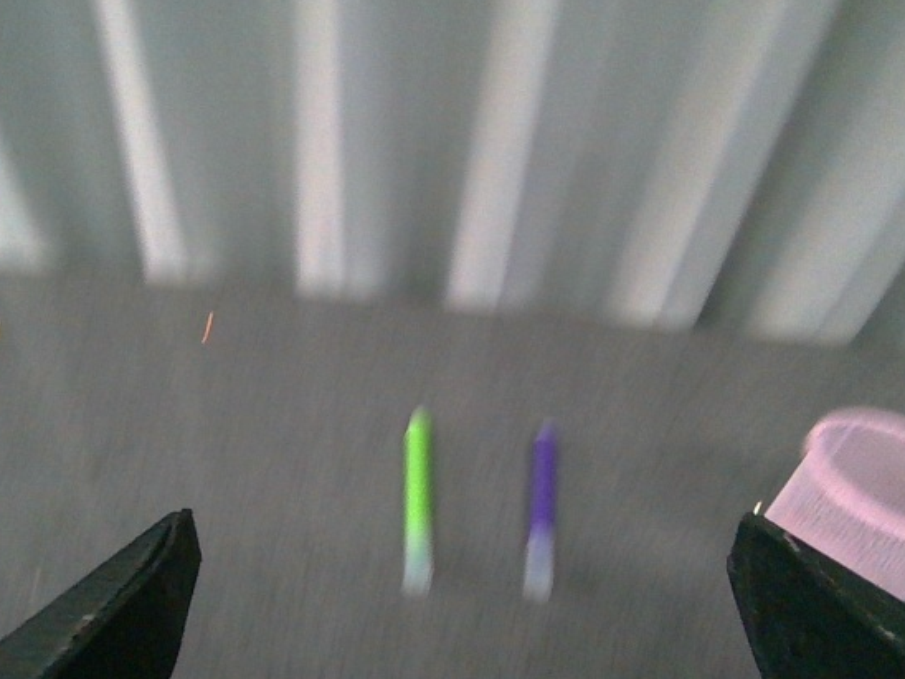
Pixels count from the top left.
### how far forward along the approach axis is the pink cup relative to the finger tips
182 mm.

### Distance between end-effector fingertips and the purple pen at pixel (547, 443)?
393 mm.

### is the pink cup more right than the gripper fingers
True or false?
True.

